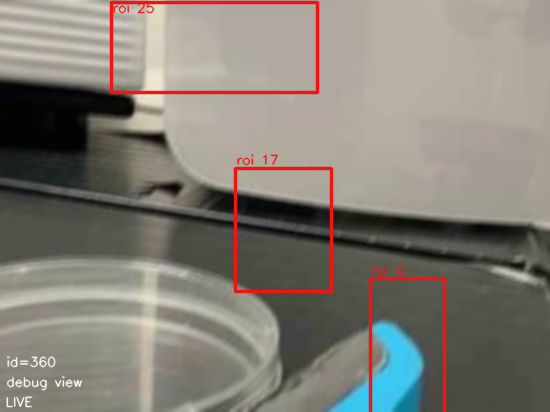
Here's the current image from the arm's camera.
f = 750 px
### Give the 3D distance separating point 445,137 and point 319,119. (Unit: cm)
6 cm

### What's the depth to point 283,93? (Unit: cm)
36 cm

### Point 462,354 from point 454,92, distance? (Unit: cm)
16 cm

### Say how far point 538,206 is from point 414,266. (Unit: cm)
9 cm

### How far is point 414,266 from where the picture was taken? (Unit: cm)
34 cm

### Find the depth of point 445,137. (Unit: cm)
37 cm

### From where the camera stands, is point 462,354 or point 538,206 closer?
point 462,354

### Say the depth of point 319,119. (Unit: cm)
37 cm

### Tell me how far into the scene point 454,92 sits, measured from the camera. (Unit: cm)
36 cm

